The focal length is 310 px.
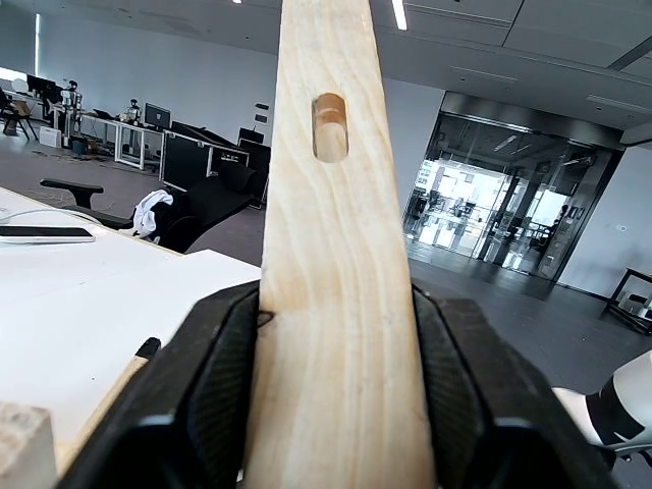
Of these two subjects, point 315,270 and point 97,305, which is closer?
point 315,270

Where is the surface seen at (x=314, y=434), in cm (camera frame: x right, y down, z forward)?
(-0.4, 3.6, 6.6)

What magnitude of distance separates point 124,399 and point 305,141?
80 mm

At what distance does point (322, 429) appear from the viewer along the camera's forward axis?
6.7cm

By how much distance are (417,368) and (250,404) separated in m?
0.04

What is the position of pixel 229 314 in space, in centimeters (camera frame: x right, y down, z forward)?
(-2.3, 1.1, 6.9)

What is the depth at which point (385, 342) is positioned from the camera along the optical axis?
7.5cm

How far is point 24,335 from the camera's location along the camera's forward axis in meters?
0.39

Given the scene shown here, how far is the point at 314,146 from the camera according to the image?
0.10 m

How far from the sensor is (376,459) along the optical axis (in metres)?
0.07

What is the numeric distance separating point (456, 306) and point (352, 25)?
4.25 inches

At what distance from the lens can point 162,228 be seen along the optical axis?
4.776ft

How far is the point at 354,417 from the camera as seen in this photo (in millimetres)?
68

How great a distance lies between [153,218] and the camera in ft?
4.77

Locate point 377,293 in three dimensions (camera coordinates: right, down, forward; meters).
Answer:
(0.012, 0.007, 0.080)

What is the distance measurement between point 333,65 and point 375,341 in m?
0.09

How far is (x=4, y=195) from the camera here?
796 millimetres

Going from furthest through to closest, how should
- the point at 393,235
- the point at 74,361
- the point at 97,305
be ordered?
the point at 97,305
the point at 74,361
the point at 393,235

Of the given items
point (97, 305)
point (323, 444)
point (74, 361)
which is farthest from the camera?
point (97, 305)

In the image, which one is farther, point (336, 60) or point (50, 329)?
point (50, 329)

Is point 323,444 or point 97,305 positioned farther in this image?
point 97,305

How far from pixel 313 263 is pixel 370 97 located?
6.1cm

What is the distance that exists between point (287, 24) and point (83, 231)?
0.82 meters
